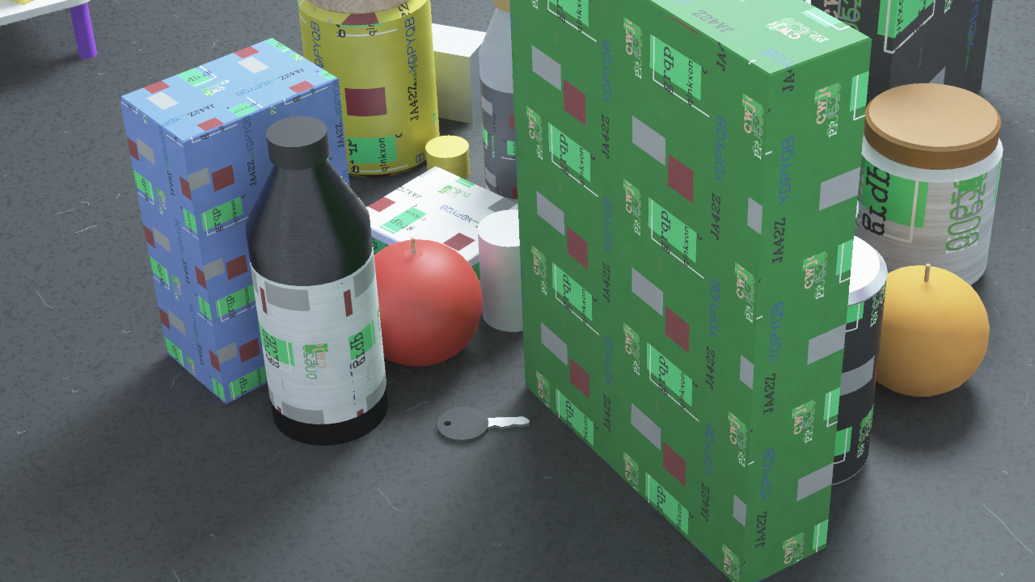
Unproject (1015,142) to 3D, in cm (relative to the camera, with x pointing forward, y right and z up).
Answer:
(118.6, 32.9, 9.8)

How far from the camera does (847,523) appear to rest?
89.7 cm

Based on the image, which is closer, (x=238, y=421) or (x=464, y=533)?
(x=464, y=533)

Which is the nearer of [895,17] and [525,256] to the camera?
[525,256]

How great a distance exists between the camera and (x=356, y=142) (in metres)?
1.157

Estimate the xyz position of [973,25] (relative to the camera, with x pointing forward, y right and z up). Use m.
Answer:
(1.188, 0.302, 0.176)

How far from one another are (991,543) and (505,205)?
14.38 inches

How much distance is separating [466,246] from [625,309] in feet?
0.704

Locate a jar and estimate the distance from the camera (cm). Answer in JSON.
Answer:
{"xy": [930, 178], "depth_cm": 99.7}

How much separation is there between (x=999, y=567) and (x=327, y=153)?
0.385m

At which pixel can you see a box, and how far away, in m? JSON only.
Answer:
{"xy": [215, 196], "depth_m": 0.921}

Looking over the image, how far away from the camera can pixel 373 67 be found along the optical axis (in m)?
1.124

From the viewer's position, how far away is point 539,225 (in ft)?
2.991

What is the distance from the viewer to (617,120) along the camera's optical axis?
809mm

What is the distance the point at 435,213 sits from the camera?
1.089m

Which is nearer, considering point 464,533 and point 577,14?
point 577,14

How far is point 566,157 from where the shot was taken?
0.862 meters

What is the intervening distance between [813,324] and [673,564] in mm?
158

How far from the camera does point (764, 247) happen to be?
2.448 ft
